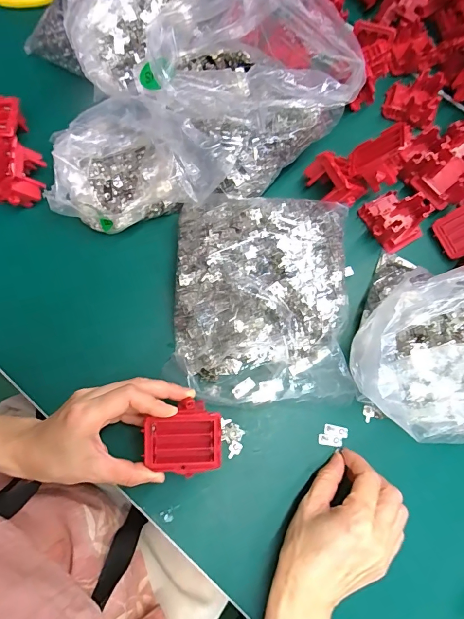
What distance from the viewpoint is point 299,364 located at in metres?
0.39

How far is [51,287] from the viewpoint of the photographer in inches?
16.72

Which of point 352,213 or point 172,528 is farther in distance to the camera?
point 352,213

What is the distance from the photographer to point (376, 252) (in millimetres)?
432

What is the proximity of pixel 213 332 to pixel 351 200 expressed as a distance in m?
0.21

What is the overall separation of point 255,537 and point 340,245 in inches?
11.68

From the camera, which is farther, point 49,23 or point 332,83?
point 49,23

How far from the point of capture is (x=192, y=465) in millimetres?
330

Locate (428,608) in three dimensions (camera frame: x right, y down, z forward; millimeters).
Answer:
(194, 295, 372)

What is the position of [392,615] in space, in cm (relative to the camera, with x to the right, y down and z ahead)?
(16.2, 30.9, 38.0)

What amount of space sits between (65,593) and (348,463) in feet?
0.82

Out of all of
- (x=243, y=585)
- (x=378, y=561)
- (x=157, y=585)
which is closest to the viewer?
(x=378, y=561)

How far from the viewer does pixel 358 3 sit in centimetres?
52.7

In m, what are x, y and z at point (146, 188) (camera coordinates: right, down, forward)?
(-0.090, -0.128, 0.397)

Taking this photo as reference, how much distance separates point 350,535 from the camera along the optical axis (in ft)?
0.95

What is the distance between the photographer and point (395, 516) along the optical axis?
312 mm

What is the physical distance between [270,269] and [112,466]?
0.748 ft

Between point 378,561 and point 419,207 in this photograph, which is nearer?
point 378,561

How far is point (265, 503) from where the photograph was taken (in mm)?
360

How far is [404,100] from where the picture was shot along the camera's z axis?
0.47 metres

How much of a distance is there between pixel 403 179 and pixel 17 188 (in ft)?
1.41

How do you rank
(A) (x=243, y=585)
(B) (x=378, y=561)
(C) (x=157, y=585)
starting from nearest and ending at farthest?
(B) (x=378, y=561) → (A) (x=243, y=585) → (C) (x=157, y=585)

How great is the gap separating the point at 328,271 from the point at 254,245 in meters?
0.08
